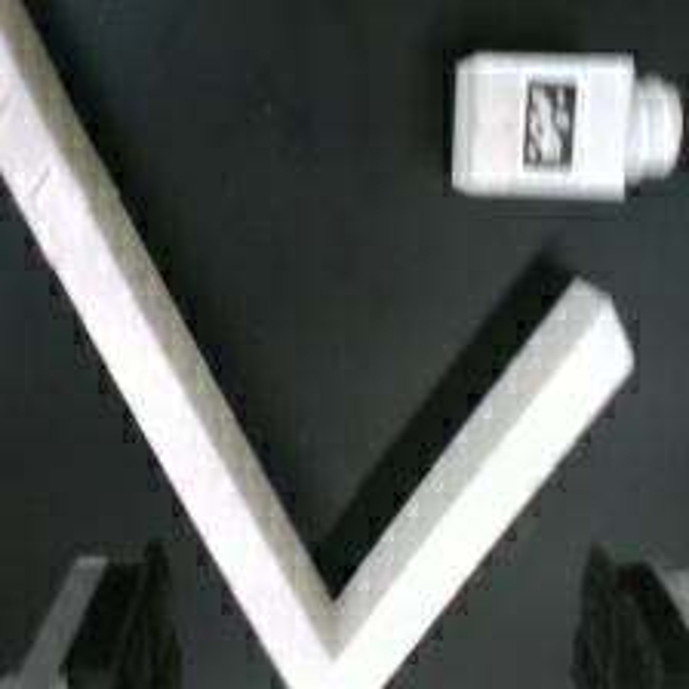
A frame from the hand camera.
Question: Need depth of the point at [496, 333] from the camera. Tell me briefly.
Answer: Its depth is about 234 millimeters.

Question: Estimate depth: the point at [235, 518]. Tell me briefly.
Answer: Maybe 213 millimeters.

Question: Depth estimate for the point at [610, 450], please. Tell me briefly.
Answer: Looks like 244 millimeters.

Question: Give me the depth of the point at [63, 59]. Tell me briefly.
Answer: Somewhere near 214 millimeters.

Question: The point at [604, 96] or the point at [641, 370]: which one is farther away from the camera? Tell me briefly.
Answer: The point at [641, 370] is the more distant one.

